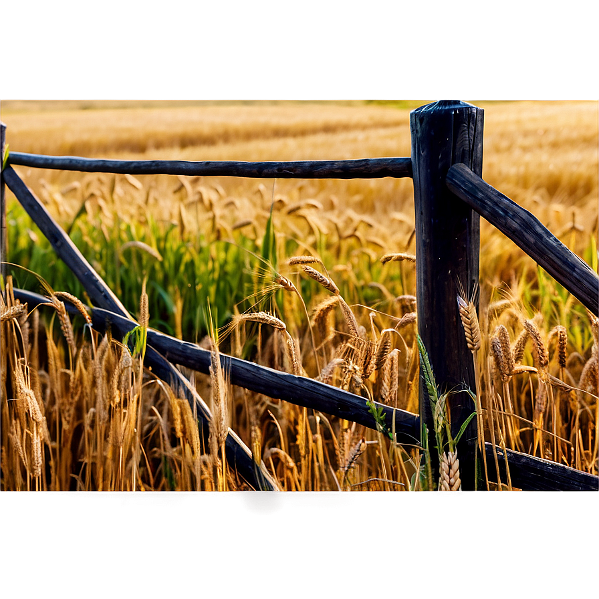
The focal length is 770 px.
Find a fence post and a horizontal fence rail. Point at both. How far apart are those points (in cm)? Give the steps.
Fence post: pixel (447, 261), depth ≈ 123.9 cm
Horizontal fence rail: pixel (225, 168), depth ≈ 135.7 cm
Difference in the image plane ≈ 40.6 cm
Depth difference = 135.7 - 123.9 = 11.8 cm
Total distance = sqrt(difference in the image plane^2 + depth difference^2) = sqrt(40.6^2 + 11.8^2) = 42.3 cm
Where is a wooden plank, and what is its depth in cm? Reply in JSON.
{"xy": [259, 377], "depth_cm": 133.8}
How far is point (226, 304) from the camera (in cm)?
183.2
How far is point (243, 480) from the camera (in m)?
1.400
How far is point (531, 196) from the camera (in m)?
1.697
